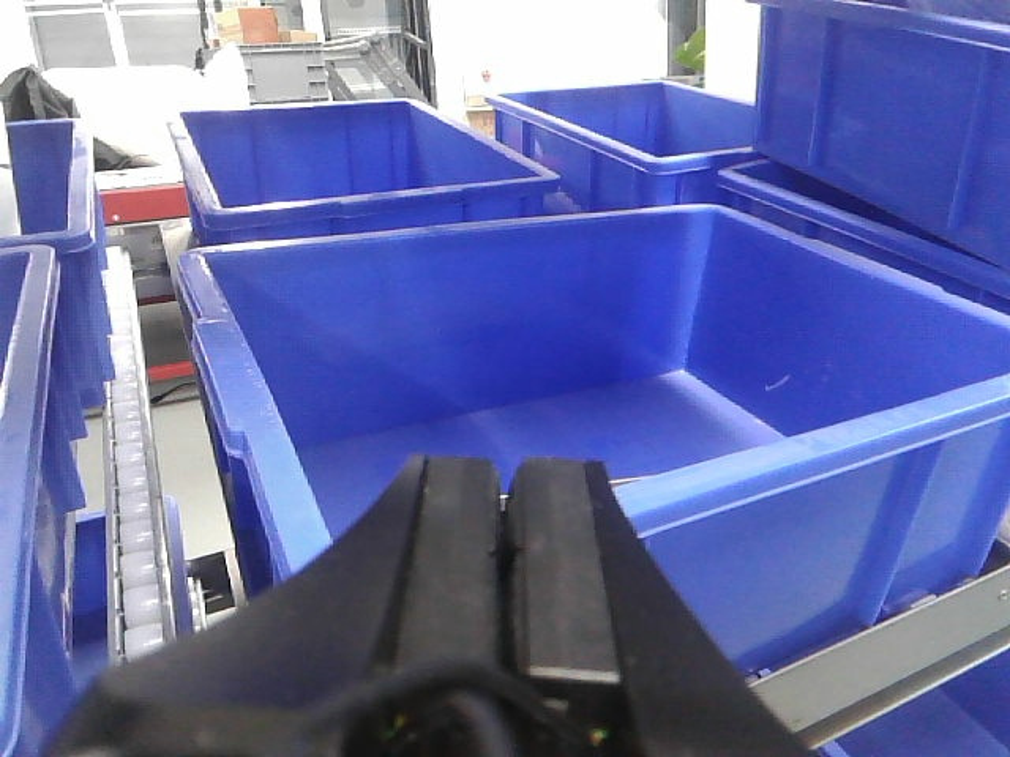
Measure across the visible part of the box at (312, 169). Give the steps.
Real size ≈ 35.4 cm
Edges: (185, 179), (521, 155)
Size in the image = sqrt((521 - 185)^2 + (179 - 155)^2) = 337 px
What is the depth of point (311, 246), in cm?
56.7
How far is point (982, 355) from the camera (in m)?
0.50
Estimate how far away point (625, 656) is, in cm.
7.5
